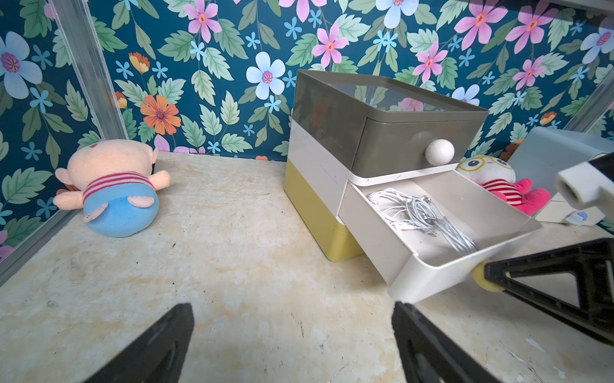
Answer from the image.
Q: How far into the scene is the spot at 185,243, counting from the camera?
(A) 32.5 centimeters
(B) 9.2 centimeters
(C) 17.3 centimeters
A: (A) 32.5 centimeters
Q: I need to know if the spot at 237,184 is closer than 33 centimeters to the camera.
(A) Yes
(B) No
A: (B) No
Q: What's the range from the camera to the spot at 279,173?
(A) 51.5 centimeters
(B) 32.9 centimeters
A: (A) 51.5 centimeters
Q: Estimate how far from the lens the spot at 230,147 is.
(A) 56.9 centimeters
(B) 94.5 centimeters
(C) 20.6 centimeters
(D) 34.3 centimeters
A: (A) 56.9 centimeters
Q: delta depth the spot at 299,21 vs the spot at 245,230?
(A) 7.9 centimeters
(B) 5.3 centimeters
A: (A) 7.9 centimeters
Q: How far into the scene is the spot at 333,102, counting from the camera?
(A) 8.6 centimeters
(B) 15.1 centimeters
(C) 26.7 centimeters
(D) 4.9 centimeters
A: (C) 26.7 centimeters
